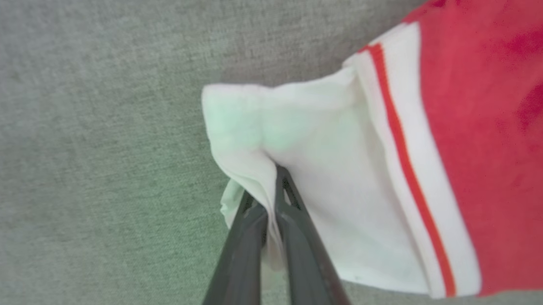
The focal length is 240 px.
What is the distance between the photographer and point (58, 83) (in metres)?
0.087

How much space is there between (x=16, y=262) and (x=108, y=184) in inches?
2.66

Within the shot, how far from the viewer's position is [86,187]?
3.81 inches

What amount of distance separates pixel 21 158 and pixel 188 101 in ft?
0.244

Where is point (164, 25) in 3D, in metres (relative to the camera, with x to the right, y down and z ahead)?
(-0.037, -0.044, 0.083)

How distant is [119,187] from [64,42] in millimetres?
57

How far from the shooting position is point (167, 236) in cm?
10.4

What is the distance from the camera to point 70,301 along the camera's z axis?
0.371ft

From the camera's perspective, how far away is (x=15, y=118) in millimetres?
90

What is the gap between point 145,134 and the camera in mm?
92

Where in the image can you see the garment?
[499,139]

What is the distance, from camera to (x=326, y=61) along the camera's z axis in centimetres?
8.6

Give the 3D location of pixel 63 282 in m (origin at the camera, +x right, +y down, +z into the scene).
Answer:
(-0.099, 0.062, 0.110)

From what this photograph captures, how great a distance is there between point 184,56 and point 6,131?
0.079 metres

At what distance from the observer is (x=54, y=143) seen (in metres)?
0.092
